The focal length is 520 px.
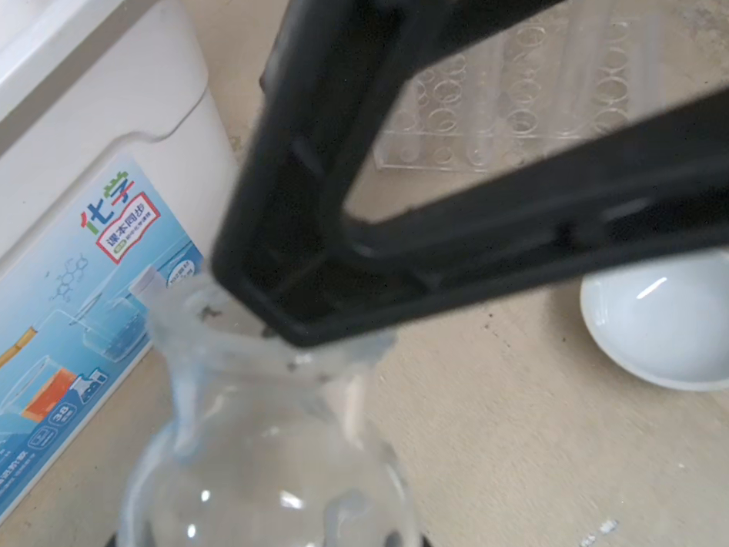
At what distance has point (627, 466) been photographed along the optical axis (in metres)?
0.228

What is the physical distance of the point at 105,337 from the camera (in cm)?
23.2

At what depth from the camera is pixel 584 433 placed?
236 millimetres

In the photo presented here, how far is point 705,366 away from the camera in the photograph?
9.18 inches

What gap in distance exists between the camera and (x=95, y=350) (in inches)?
9.11

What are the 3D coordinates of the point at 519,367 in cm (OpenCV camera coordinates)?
(6.7, 3.9, 25.1)

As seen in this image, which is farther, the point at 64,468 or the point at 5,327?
the point at 64,468

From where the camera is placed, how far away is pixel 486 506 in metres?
0.226

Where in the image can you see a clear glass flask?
(266, 508)

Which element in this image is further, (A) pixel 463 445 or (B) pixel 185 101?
(A) pixel 463 445

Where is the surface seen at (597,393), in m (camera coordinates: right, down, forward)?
(0.096, 0.047, 0.243)

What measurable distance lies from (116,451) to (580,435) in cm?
22.0

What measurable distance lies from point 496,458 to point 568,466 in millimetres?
27

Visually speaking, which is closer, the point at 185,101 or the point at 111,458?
the point at 185,101

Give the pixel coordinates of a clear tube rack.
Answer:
(507, 100)

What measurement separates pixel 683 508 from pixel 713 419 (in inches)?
1.41

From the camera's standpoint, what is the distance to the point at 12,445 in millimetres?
214

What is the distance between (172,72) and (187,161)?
0.042m

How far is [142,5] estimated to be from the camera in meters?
0.166
